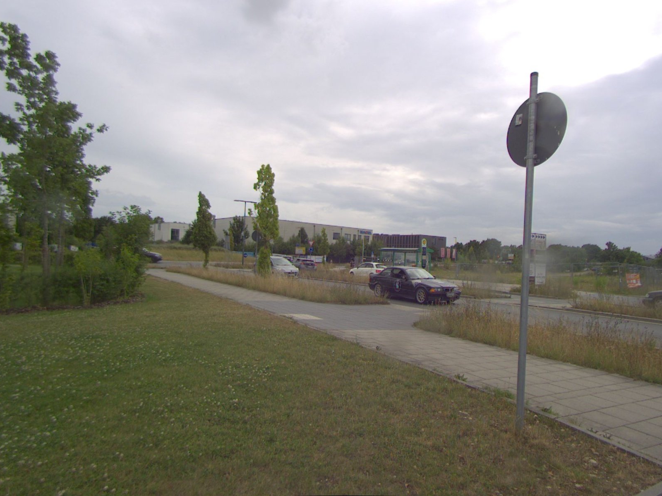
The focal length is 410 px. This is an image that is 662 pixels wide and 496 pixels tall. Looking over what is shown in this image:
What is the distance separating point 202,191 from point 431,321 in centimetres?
2563

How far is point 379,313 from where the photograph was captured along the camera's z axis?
11.3 meters

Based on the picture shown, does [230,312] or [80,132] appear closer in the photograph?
[230,312]

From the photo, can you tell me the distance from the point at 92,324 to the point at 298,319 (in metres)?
3.62

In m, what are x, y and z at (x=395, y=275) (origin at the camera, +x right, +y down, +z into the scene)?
(2.64, 1.07, 16.56)

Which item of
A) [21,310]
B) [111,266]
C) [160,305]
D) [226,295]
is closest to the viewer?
[21,310]

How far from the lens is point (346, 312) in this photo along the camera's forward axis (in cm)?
1077

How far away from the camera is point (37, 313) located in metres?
8.04

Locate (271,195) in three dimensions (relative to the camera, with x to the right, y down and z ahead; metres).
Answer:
(-3.08, -2.62, 21.50)

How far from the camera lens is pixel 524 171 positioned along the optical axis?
130 inches

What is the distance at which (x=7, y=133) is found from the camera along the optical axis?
10015mm

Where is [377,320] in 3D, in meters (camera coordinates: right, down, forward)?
(1.14, 1.71, 9.91)

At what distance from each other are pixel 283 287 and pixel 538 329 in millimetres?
10435

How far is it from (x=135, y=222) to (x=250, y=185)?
844 centimetres

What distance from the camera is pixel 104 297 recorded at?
10.2 m

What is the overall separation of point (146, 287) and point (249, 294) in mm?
3495

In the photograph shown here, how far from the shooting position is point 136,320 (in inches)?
298

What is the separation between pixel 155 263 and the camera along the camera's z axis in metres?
39.2

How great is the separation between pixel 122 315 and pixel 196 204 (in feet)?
77.6

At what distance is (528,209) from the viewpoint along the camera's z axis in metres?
3.31

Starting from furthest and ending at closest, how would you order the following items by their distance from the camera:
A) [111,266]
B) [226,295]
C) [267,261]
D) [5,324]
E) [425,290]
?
[267,261]
[425,290]
[226,295]
[111,266]
[5,324]

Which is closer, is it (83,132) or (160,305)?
(160,305)

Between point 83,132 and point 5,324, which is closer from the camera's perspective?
point 5,324
